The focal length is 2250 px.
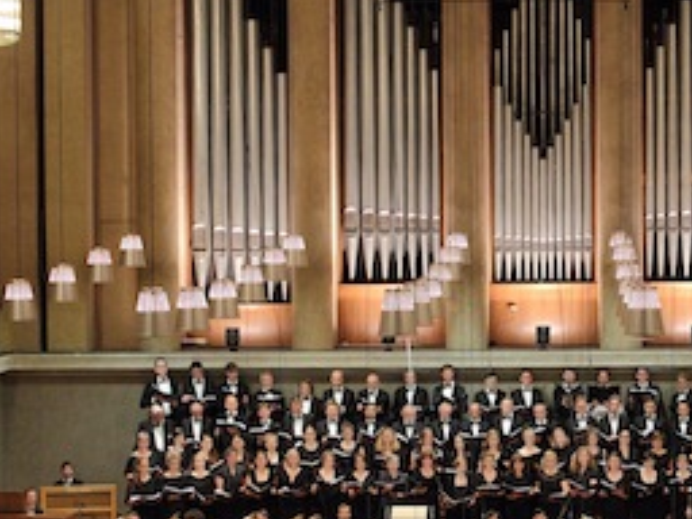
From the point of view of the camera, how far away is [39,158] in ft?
80.1

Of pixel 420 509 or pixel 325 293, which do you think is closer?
pixel 420 509

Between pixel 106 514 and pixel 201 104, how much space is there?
4.80m

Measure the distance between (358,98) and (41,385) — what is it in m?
4.57

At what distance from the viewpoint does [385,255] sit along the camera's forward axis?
80.8 feet

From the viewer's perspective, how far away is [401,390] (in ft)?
75.6

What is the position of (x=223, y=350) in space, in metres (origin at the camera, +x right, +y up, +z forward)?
(-1.32, -0.98, 24.44)

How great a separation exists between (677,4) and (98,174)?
6.54m

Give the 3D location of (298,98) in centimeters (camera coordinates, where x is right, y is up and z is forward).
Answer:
(-50, 173, 2450)

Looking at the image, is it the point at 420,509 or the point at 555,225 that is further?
the point at 555,225

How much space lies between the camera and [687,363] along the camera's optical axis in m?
23.5

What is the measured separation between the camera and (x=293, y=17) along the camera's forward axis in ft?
80.6

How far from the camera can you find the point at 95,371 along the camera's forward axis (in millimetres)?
24101

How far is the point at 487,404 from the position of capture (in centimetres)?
2252

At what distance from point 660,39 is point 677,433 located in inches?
184

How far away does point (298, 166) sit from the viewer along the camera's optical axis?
24.5m

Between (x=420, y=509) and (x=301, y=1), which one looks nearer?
(x=420, y=509)

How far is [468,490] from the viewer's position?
70.5ft

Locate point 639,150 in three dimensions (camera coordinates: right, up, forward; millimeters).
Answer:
(3169, 1188, 24271)

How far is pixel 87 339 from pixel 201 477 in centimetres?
343

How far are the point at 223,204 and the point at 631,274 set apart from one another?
16.2ft
